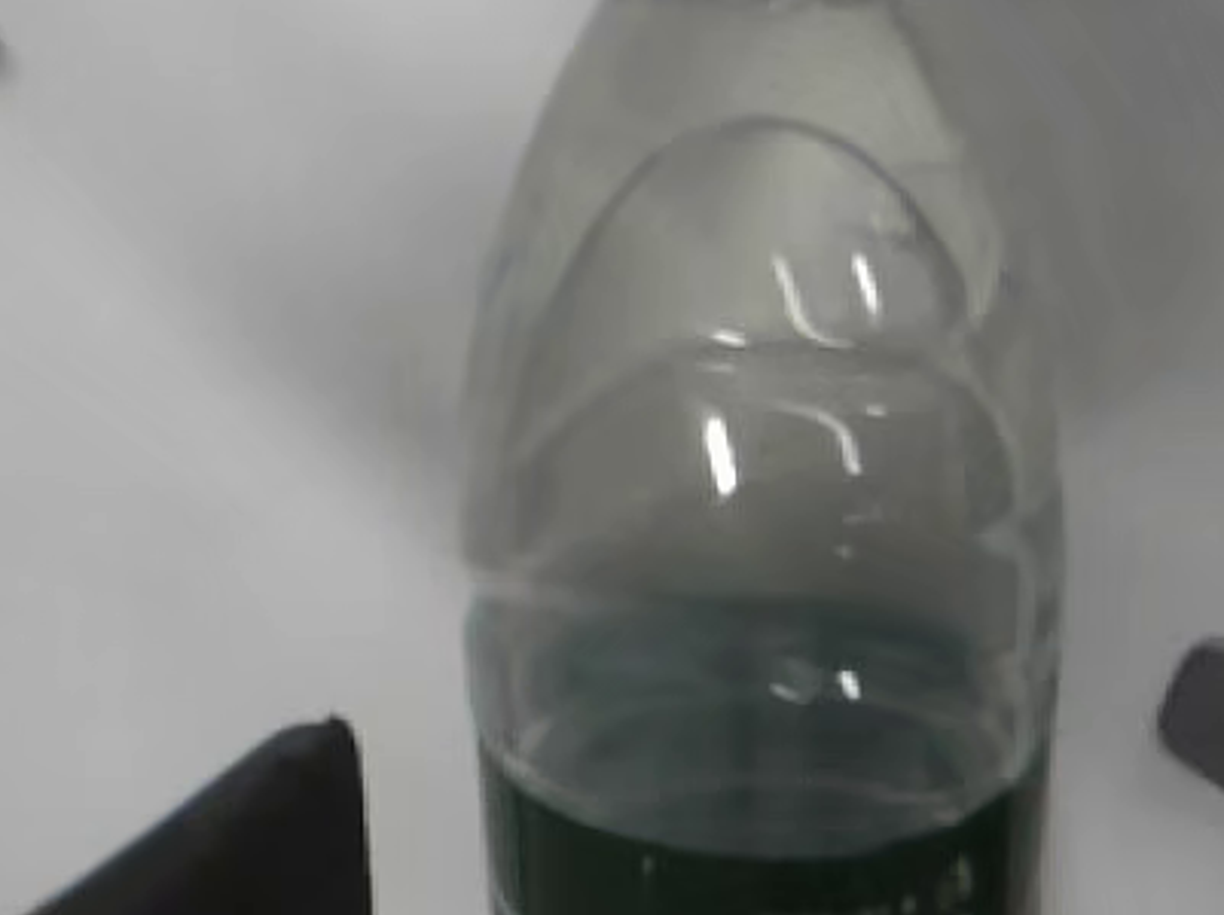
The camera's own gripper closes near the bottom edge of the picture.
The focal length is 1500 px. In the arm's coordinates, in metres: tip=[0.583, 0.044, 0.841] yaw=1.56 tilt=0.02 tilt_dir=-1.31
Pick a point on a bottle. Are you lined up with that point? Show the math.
Bottle: pixel (764, 483)
Spot straight below the gripper: (806, 790)
Offset right in the image ≈ -0.004 m
Offset up in the image ≈ 0.027 m
Image right, in the arm's axes = (cos(yaw), sin(yaw)) = (cos(1.56), sin(1.56)) = (0.011, 1.000)
Image up, in the arm's axes = (-sin(yaw), cos(yaw)) = (-1.000, 0.011)
Move = offset right · image right + offset up · image up = -0.004 · (0.011, 1.000) + 0.027 · (-1.000, 0.011) = (-0.027, -0.004) m
Target = tip + move = (0.583, 0.044) + (-0.027, -0.004) = (0.556, 0.040) m
Distance to move = √((-0.027)² + (-0.004)²) = 0.027 m
Lined up (within 0.02 m)? 0.027 ≥ 0.02, so no
